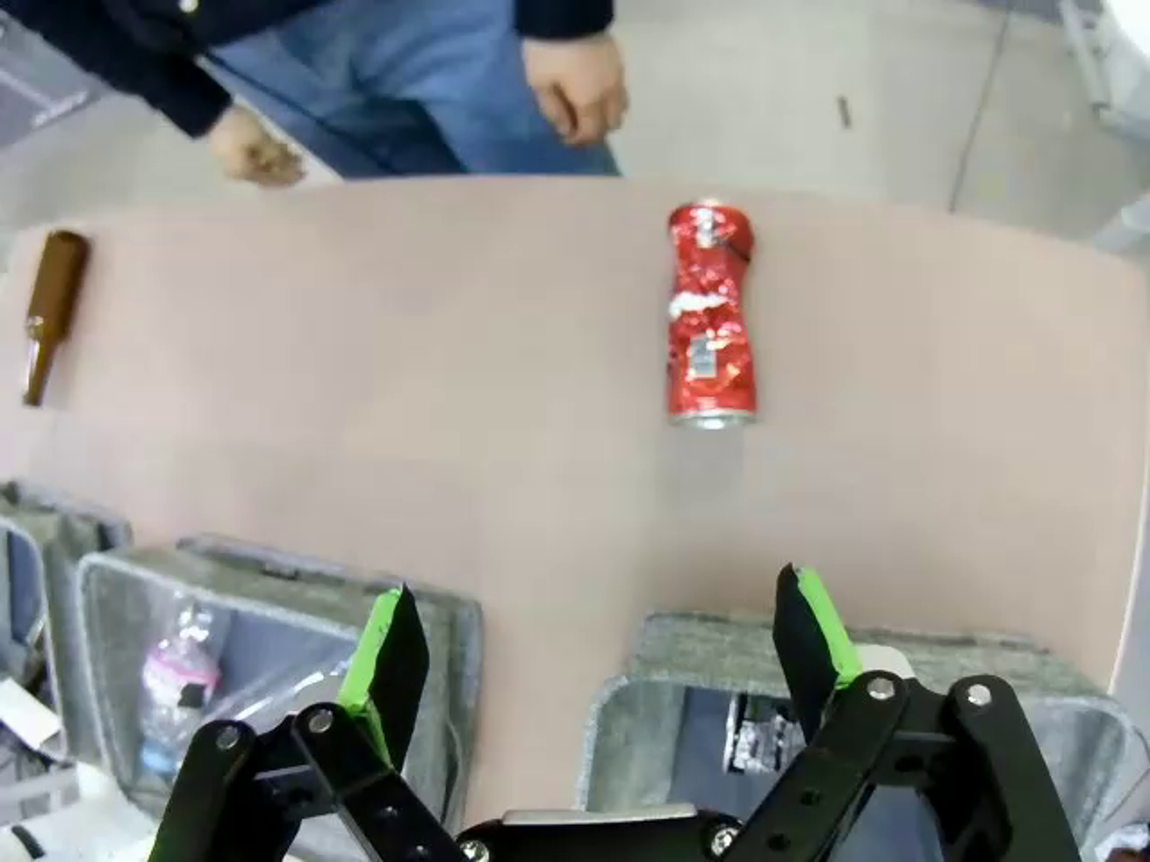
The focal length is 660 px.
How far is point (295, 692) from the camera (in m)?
0.43
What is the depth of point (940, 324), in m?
0.36
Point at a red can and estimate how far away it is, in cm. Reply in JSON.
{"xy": [714, 334], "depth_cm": 34.9}
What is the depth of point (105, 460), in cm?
52.0
